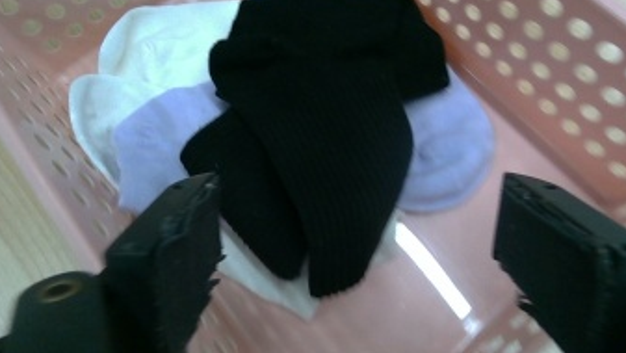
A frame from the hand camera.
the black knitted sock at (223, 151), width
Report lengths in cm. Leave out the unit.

3.0

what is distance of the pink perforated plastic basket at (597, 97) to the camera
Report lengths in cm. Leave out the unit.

18.0

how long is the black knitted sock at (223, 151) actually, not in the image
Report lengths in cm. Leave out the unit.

7.5

